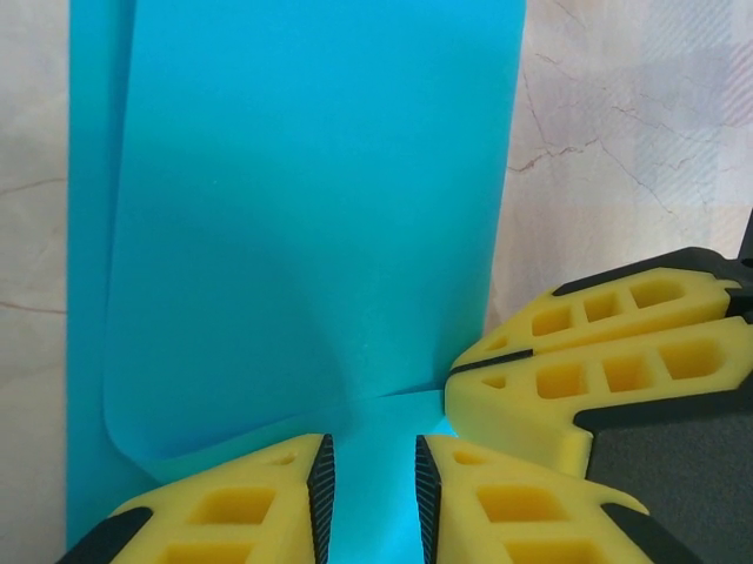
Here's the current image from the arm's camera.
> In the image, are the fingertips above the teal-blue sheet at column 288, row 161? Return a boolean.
false
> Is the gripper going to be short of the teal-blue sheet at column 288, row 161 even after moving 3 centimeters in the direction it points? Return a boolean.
false
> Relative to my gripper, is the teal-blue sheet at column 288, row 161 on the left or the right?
left
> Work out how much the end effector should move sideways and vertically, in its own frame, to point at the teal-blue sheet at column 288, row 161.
left 1.5 centimeters / up 5.6 centimeters
